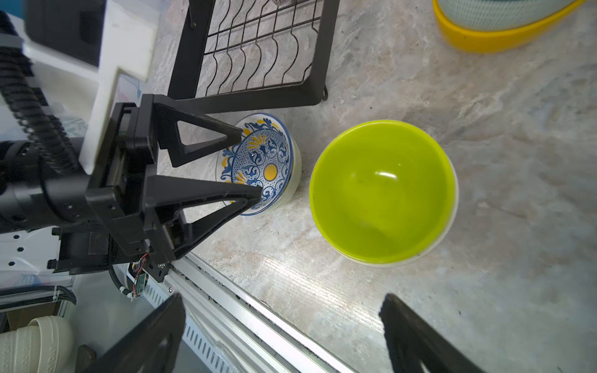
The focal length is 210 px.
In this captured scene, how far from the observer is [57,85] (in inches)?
4.38

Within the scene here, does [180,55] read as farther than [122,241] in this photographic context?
Yes

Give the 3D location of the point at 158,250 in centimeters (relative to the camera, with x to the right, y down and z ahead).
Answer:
(-9.1, 4.3, 15.0)

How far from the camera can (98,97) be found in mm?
113

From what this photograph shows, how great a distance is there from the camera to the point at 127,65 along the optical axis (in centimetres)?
10.9

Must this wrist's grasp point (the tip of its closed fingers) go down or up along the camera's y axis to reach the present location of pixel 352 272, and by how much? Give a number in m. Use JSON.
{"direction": "down", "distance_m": 0.048}

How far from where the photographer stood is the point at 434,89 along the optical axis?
24.5 centimetres

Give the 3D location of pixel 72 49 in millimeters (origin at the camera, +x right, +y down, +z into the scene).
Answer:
(-103, -62, 101)

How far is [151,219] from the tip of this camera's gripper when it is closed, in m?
0.10

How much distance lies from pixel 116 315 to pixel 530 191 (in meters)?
0.74

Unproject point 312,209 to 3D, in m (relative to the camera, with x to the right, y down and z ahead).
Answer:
(0.027, 0.021, 0.211)

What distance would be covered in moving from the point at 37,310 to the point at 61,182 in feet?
2.55

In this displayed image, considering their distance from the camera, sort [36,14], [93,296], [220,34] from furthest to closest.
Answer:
1. [93,296]
2. [220,34]
3. [36,14]

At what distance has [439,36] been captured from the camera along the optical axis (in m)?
0.25

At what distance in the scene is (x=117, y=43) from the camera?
103 millimetres

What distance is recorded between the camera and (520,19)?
16.2 cm

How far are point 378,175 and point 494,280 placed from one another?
13.7 centimetres

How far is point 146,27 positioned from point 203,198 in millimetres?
95

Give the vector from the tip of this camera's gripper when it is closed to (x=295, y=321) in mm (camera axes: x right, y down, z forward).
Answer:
(14, 119, 186)

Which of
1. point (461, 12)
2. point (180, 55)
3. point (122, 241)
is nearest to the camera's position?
point (122, 241)

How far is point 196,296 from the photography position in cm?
37.5

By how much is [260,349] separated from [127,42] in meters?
0.35

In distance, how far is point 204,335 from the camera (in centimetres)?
35.0

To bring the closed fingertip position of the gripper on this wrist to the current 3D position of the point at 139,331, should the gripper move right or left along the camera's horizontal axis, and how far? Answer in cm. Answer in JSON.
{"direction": "left", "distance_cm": 4.7}

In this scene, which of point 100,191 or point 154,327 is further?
point 100,191

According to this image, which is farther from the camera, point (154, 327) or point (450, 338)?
point (450, 338)

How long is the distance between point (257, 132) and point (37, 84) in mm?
204
